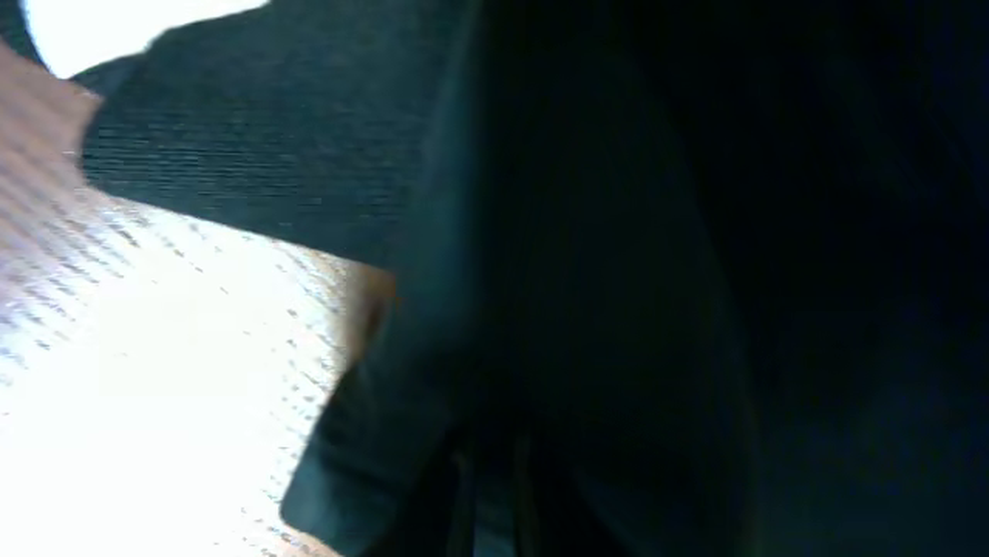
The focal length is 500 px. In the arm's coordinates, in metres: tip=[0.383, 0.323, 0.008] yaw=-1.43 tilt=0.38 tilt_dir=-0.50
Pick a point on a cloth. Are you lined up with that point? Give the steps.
Cloth: at (657, 191)
Spot straight below the gripper: (484, 451)
Offset right in the picture ≈ 0.036 m
Offset up in the picture ≈ 0.052 m
Picture right, in the arm's axes = (cos(yaw), sin(yaw)) = (cos(-1.43), sin(-1.43)) = (0.140, -0.990)
Picture up, in the arm's axes = (-sin(yaw), cos(yaw)) = (0.990, 0.140)
Move = offset right * picture right + offset up * picture up = 0.036 * (0.140, -0.990) + 0.052 * (0.990, 0.140) = (0.057, -0.028) m
Target = tip + move = (0.383, 0.323) + (0.057, -0.028) = (0.440, 0.295) m
Distance to move = sqrt(0.057^2 + (-0.028)^2) = 0.064 m
Lined up (within 0.02 m)? 0.064 >= 0.02, so no
